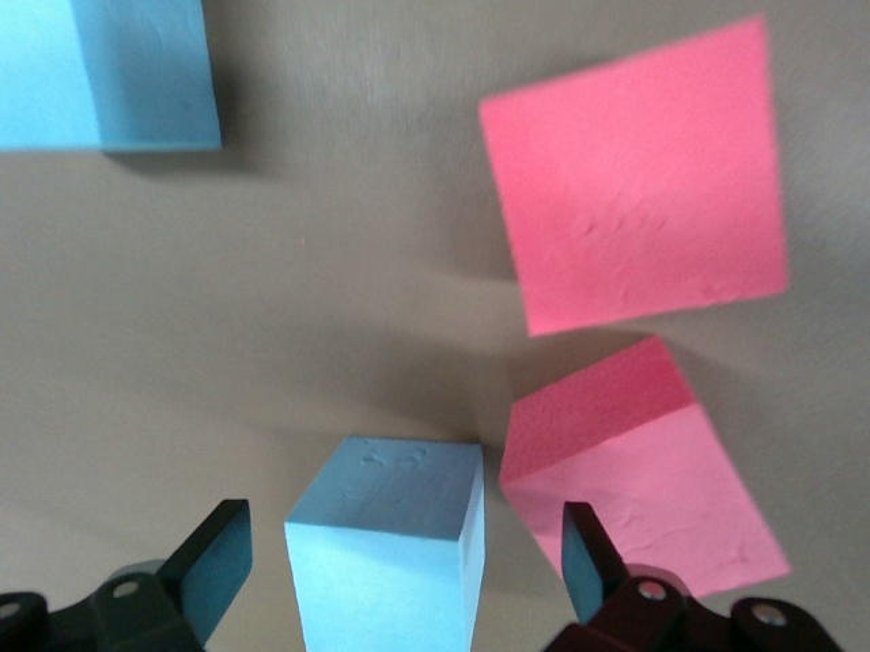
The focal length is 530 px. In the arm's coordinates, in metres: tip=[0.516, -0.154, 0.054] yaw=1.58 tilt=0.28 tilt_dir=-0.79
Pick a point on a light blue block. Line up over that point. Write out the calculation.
Light blue block: at (388, 545)
Spot straight below the gripper: (433, 465)
Offset right in the image ≈ -0.008 m
Offset up in the image ≈ -0.010 m
Image right, in the arm's axes = (cos(yaw), sin(yaw)) = (cos(1.58), sin(1.58)) = (-0.009, 1.000)
Image up, in the arm's axes = (-sin(yaw), cos(yaw)) = (-1.000, -0.009)
Move = offset right * image right + offset up * image up = -0.008 * (-0.009, 1.000) + (-0.010) * (-1.000, -0.009) = (0.010, -0.008) m
Target = tip + move = (0.516, -0.154) + (0.010, -0.008) = (0.526, -0.162) m
Length of the move = sqrt(0.010^2 + (-0.008)^2) = 0.013 m
Already lined up (within 0.02 m)? 0.013 < 0.02, so yes
